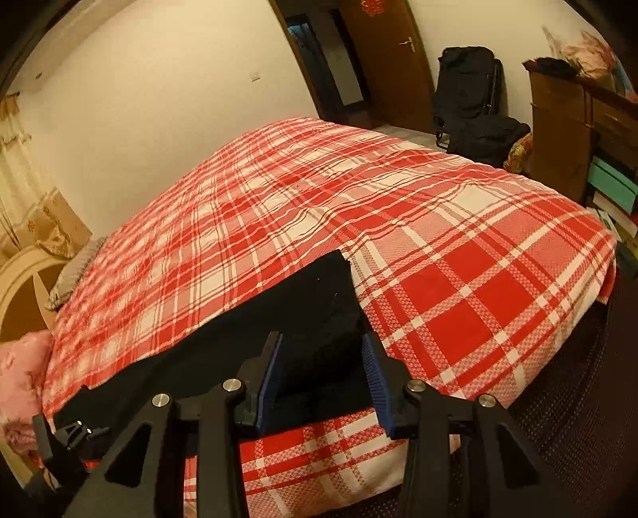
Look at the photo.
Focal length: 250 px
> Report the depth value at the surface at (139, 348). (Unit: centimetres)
It's roughly 32.8 centimetres from the lens.
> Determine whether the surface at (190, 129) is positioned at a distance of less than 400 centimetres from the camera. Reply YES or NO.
YES
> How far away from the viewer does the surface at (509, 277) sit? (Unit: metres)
0.128 metres, roughly.
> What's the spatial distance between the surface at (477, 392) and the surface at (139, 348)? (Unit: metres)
Straight line: 0.467 metres.
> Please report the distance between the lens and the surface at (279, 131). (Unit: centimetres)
Close to 97.6 centimetres.
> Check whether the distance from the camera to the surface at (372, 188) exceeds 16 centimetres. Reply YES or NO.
YES
